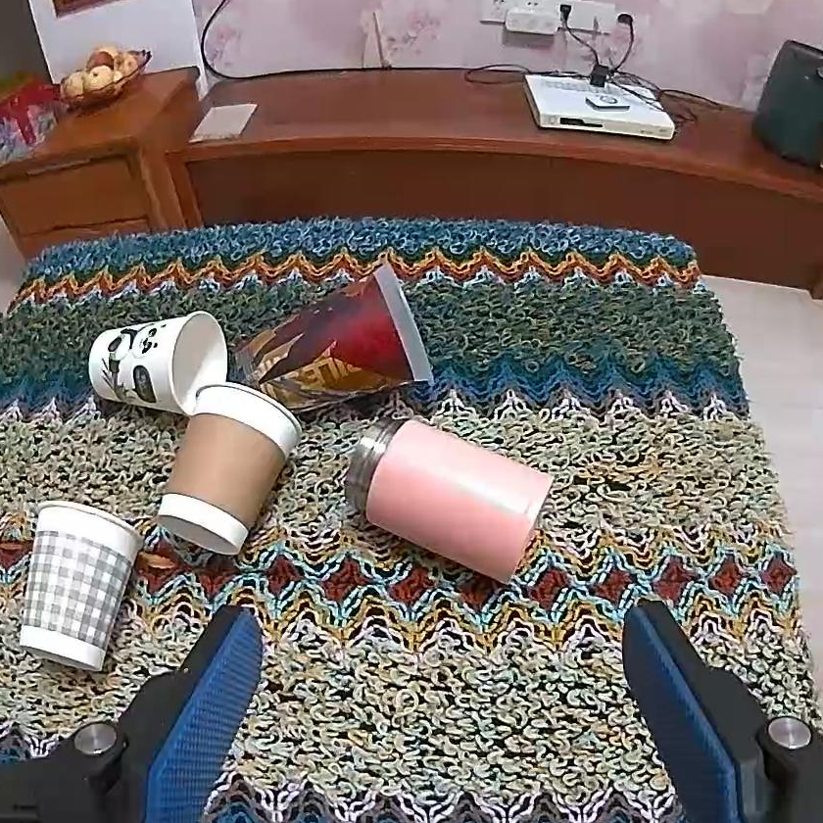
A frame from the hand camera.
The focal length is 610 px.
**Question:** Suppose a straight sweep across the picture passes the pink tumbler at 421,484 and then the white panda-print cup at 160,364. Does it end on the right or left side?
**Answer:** left

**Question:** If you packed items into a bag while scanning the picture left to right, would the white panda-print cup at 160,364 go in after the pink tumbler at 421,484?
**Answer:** no

